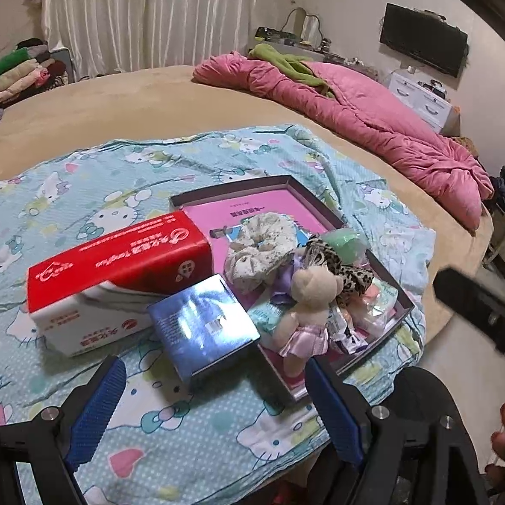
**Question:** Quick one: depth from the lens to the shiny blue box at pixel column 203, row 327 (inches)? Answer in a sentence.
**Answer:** The shiny blue box at pixel column 203, row 327 is at a depth of 8.5 in.

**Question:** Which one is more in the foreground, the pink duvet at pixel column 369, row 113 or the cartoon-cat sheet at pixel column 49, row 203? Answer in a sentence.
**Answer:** Between the pink duvet at pixel column 369, row 113 and the cartoon-cat sheet at pixel column 49, row 203, the one closer to the camera is the cartoon-cat sheet.

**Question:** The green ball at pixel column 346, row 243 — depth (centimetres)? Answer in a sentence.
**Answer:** Relative to the camera, the green ball at pixel column 346, row 243 sits at a depth of 26.8 cm.

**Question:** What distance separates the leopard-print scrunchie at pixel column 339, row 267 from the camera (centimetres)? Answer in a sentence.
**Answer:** In camera coordinates, the leopard-print scrunchie at pixel column 339, row 267 has a depth of 23.6 cm.

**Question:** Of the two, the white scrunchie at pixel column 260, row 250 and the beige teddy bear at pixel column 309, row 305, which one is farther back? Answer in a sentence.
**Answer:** As for the white scrunchie at pixel column 260, row 250 and the beige teddy bear at pixel column 309, row 305, the farther away is the white scrunchie.

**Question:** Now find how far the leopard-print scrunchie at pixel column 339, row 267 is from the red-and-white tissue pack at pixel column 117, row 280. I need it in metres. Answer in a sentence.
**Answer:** The distance separating the red-and-white tissue pack at pixel column 117, row 280 and the leopard-print scrunchie at pixel column 339, row 267 is roughly 0.205 m.

